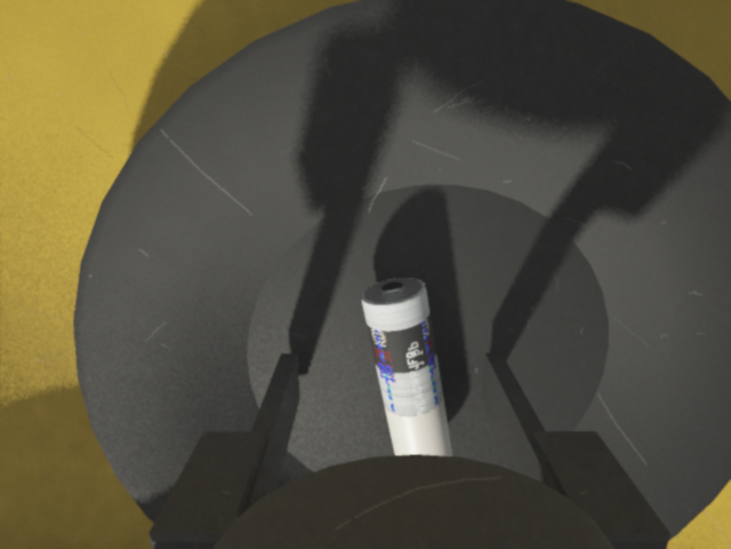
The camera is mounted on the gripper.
<question>What's the z-distance of the battery at column 407, row 366 from the camera (mm)? Leave out the unit.</question>
<answer>136</answer>
<question>Does the camera see the plate at column 446, row 184 at a greater distance than the spot at pixel column 729, row 487? Return a boolean.</question>
<answer>False</answer>
<question>What's the distance to the spot at pixel column 171, row 109 from the camera position (mm)? Leave out the unit.</question>
<answer>112</answer>
<question>How much farther into the scene does the spot at pixel column 715, row 517 lie than the spot at pixel column 514, row 359 (mm)? Leave out the unit.</question>
<answer>34</answer>
<question>Could you estimate how far the spot at pixel column 583, row 219 is from the camera (mm)? Leave out the unit.</question>
<answer>140</answer>
